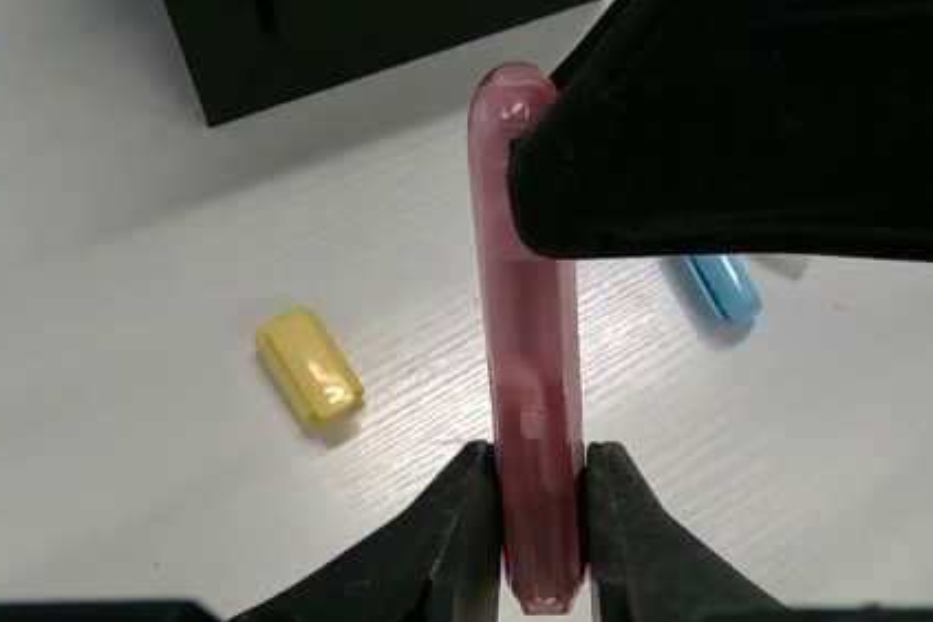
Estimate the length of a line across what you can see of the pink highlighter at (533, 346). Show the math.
True size ≈ 7.9 cm
Edges: (507, 64), (558, 611)
Size in the image = sqrt((558 - 507)^2 + (611 - 64)^2) = 549 px
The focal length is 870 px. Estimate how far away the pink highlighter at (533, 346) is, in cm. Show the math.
Depth = focal length * true size / size in the image = 870 * 7.9 / 549 = 12.5 cm
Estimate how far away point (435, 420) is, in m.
0.309
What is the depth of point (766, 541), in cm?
31.1
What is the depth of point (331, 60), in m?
0.344
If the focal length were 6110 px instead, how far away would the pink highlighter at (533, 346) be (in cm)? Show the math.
Depth = focal length * true size / size in the image = 6110 * 7.9 / 549 = 87.9 cm
